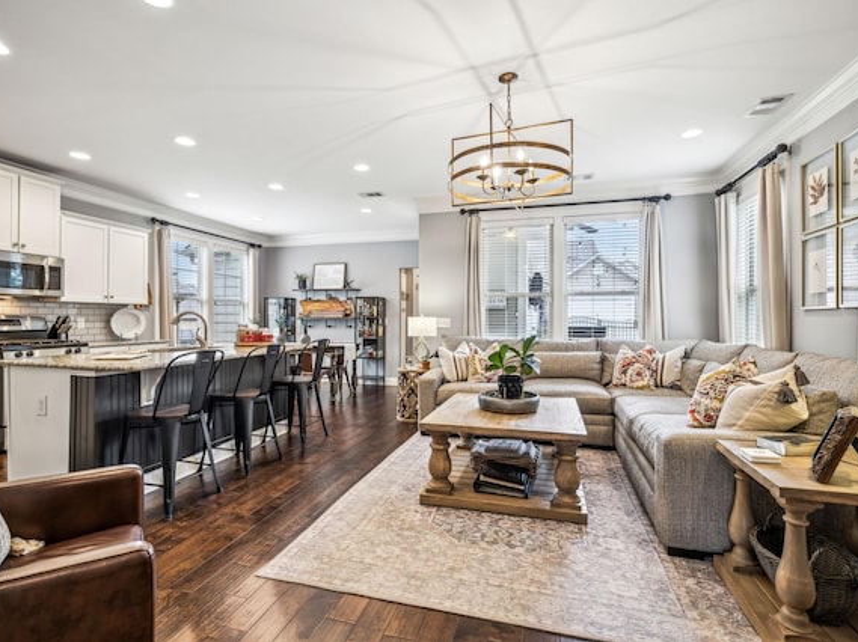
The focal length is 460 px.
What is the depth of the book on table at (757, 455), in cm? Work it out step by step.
Edge pixels: (738, 452), (781, 459)
Physical span ≈ 18.7 cm
Span in the image = sqrt((781 - 738)^2 + (459 - 452)^2) = 44 px
Distance = focal length * physical span / span in the image = 460 * 18.7 / 44 = 195.5 cm
